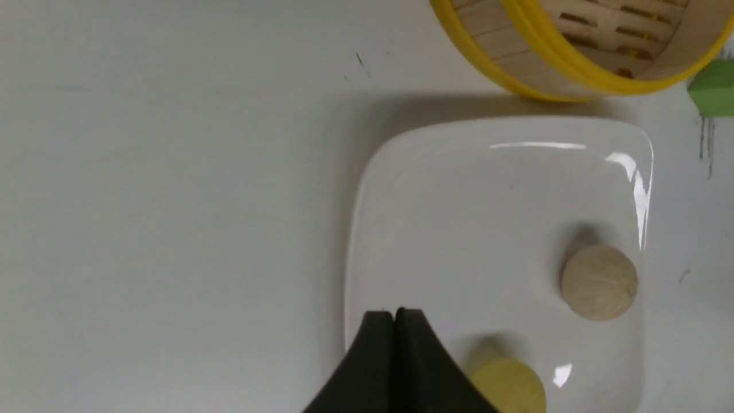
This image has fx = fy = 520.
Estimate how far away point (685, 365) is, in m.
0.441
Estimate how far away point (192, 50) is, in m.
0.244
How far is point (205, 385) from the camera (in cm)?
25.9
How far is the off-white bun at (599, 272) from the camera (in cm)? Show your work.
Actual size ≈ 4.9 cm
Edges: (599, 245), (599, 320)
Size in pixels = 320 - 245 = 75 px
Distance from the camera = focal length × actual size / size in pixels = 520 × 4.9 / 75 = 34.0 cm
